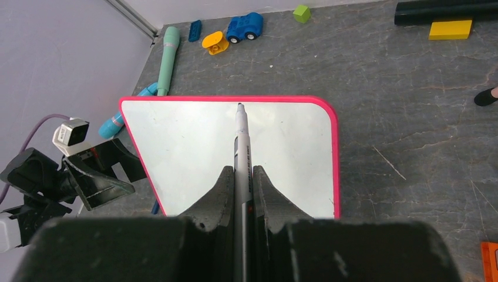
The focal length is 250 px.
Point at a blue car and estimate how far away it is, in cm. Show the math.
Position in the image: (246, 24)
Opposite edges: (242, 16), (246, 38)
Apparent span = √((246 - 242)² + (38 - 16)²) = 22 px
True span ≈ 5.2 cm
Distance from the camera = focal length · true span / apparent span = 250 · 5.2 / 22 = 59.1 cm
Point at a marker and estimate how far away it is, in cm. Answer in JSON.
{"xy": [242, 165], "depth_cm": 13.4}
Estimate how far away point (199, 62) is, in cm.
68.4
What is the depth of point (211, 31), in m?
0.70
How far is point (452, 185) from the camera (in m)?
0.34
